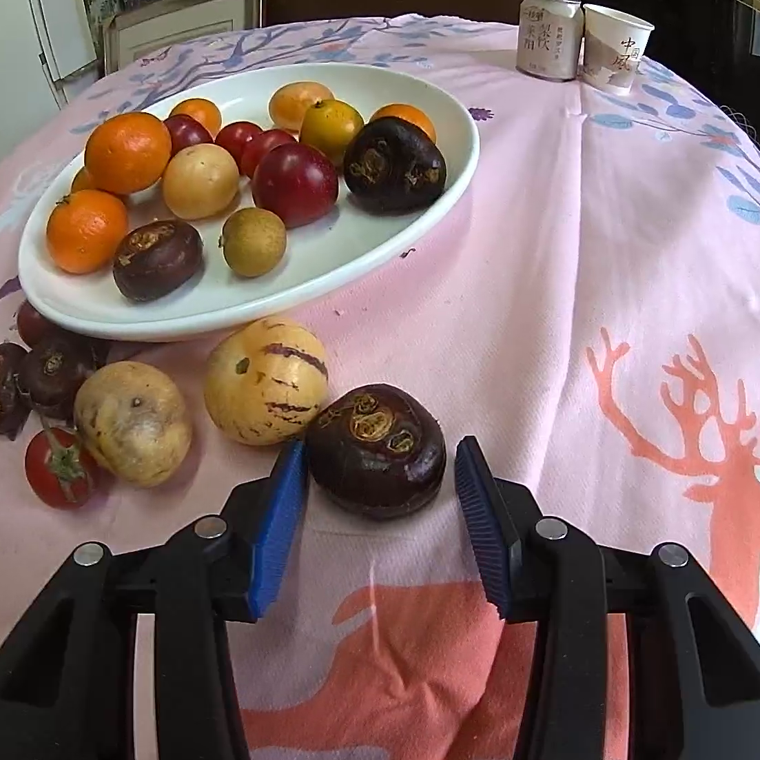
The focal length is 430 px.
Input: If the paper cup were pushed directly away from the centre of the photo, which way would it move in the image, left or right?
Output: right
Input: If I exchange the positions of the striped yellow fruit near [267, 380] and the paper cup, which way does the striped yellow fruit near [267, 380] travel in this photo, left or right?
Output: right
Input: Numbering the items starting from the image's right edge, which gets number 1, the stemmed tomato near [57, 469] or the striped yellow fruit near [267, 380]?
Output: the striped yellow fruit
